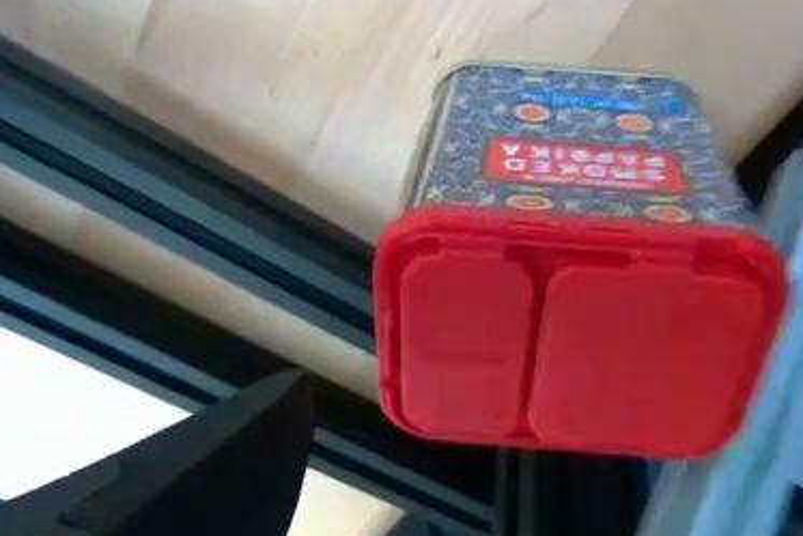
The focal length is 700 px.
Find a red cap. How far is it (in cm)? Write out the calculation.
Location: (575, 330)
Endpoints: (377, 318), (766, 348)
Apparent size = √((766 − 377)² + (348 − 318)²) = 390 px
Physical size ≈ 6.5 cm
Depth = focal length × physical size ÷ apparent size = 700 × 6.5 ÷ 390 = 11.7 cm
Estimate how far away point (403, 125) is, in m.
0.183
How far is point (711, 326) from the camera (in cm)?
11.5
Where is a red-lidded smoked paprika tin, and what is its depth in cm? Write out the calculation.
Location: (580, 278)
Endpoints: (381, 246), (784, 274)
Apparent size = √((784 − 381)² + (274 − 246)²) = 404 px
Physical size ≈ 6.4 cm
Depth = focal length × physical size ÷ apparent size = 700 × 6.4 ÷ 404 = 11.1 cm
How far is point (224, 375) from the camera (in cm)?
21.0
